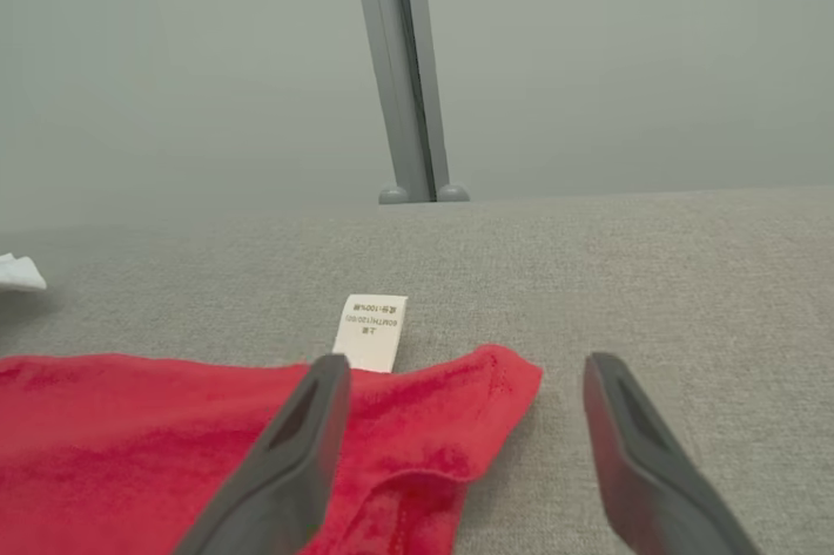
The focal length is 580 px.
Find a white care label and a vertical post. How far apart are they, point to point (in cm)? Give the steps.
White care label: at (370, 330), depth ≈ 22.5 cm
Vertical post: at (399, 48), depth ≈ 63.4 cm
Gap in the image plane ≈ 30.2 cm
Depth gap = 63.4 − 22.5 = 40.9 cm
Total distance = √(gap in the image plane² + depth gap²) = √(30.2² + 40.9²) = 50.8 cm
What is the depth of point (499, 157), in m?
0.681
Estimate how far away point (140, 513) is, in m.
0.180
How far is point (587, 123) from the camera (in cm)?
64.4
